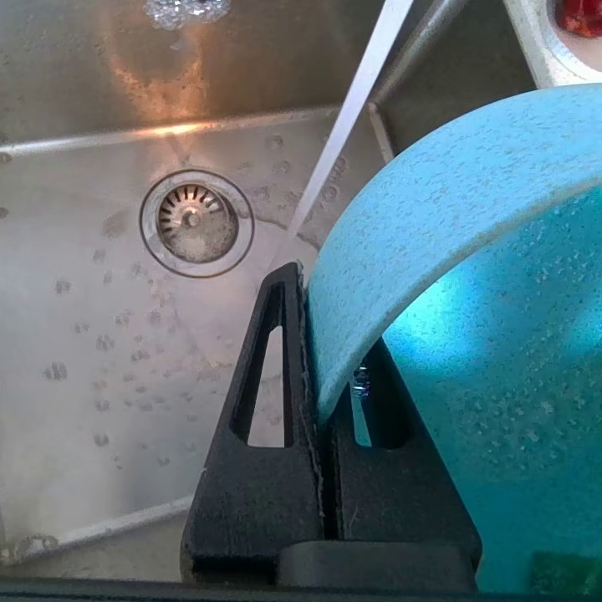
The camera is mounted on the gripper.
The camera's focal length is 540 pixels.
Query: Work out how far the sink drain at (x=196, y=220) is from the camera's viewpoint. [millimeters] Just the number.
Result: 544
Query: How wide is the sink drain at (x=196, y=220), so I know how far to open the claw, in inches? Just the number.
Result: 4.4
